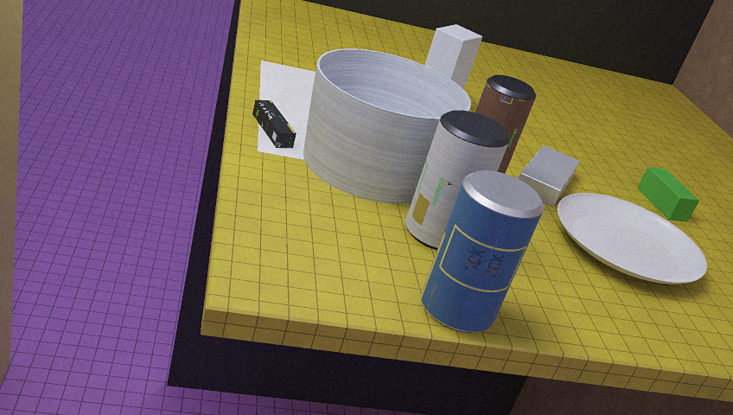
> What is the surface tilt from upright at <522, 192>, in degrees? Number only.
90
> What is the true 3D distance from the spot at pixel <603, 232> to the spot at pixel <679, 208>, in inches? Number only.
5.6
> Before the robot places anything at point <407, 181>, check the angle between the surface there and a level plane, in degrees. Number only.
85
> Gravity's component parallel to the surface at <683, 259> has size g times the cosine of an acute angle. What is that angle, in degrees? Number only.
63
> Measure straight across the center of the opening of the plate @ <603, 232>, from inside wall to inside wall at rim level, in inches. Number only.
6.4
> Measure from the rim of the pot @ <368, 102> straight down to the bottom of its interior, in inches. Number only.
3.9
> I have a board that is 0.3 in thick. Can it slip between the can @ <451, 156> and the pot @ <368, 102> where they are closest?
Yes
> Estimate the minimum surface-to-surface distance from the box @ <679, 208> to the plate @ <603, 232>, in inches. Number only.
2.0
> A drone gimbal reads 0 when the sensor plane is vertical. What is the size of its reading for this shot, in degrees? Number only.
29
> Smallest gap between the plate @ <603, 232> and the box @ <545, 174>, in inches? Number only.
0.3
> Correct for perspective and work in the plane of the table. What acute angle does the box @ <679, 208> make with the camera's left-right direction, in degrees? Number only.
76
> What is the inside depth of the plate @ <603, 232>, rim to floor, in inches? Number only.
0.6
